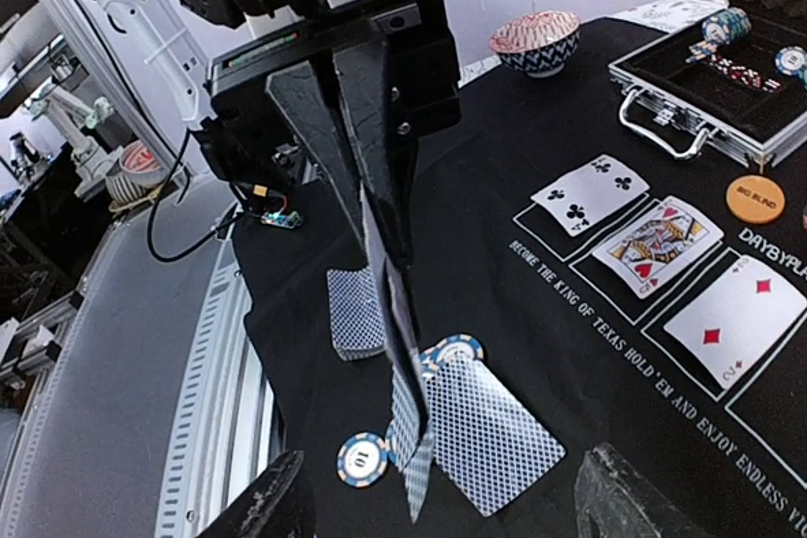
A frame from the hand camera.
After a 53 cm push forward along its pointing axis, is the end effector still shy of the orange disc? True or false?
false
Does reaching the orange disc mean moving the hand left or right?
right
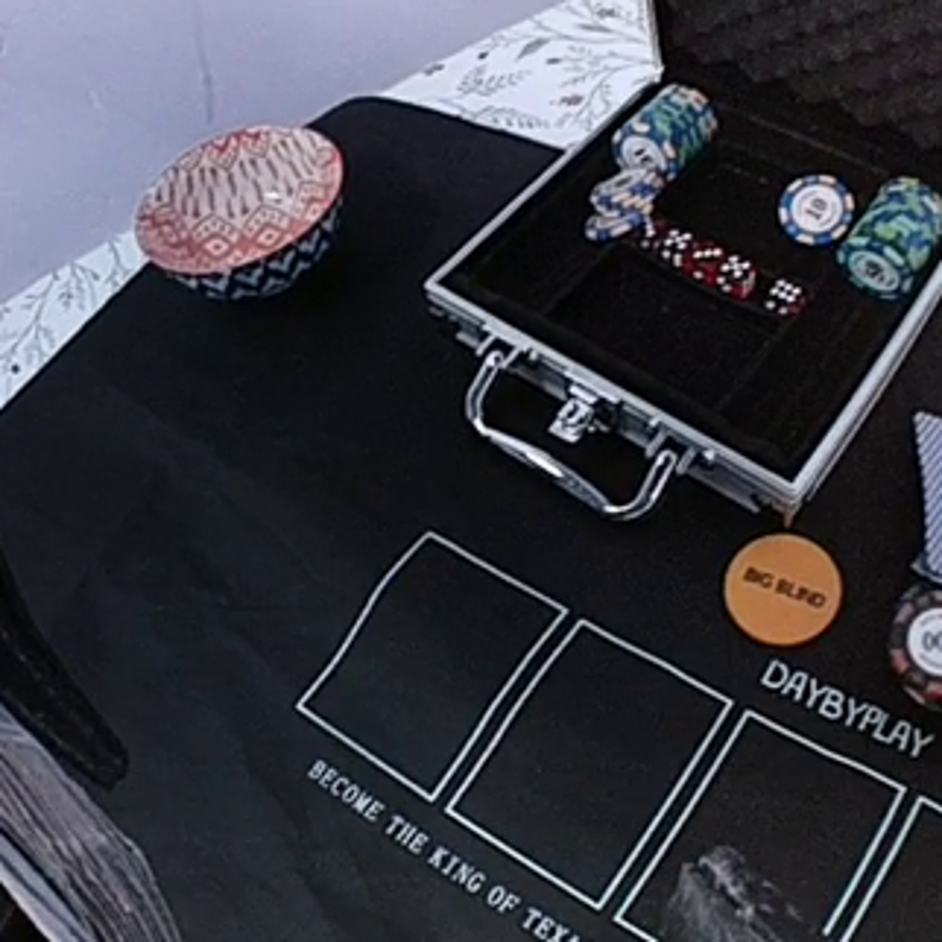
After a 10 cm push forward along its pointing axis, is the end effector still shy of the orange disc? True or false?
true
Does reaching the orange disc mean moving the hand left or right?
right
